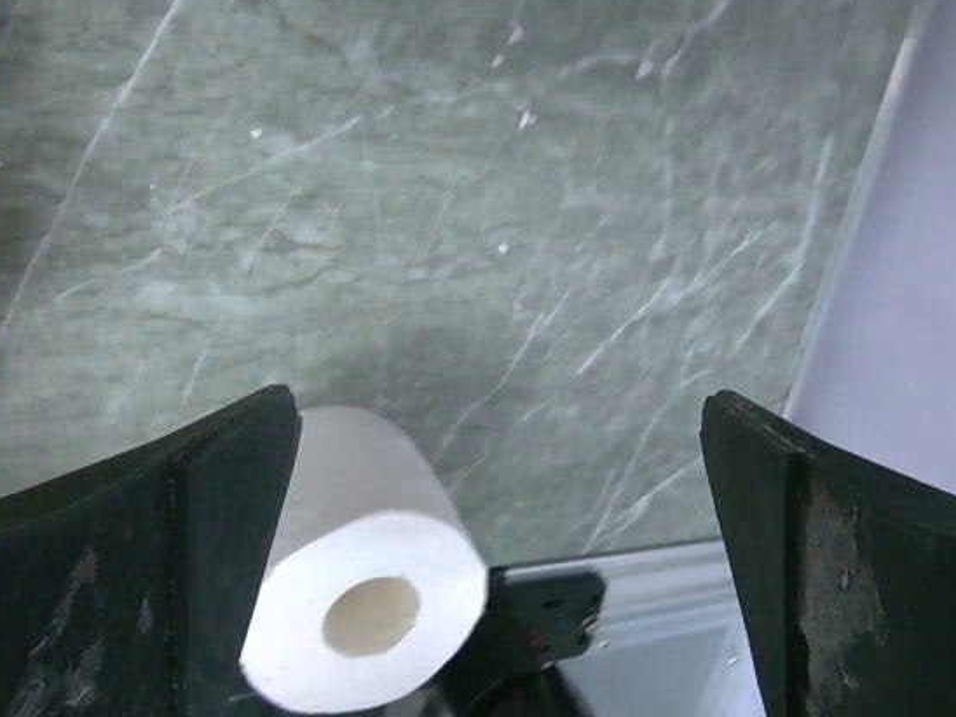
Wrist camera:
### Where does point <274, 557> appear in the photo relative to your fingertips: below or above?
below

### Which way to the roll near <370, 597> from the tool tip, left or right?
left

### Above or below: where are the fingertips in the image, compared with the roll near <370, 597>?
above

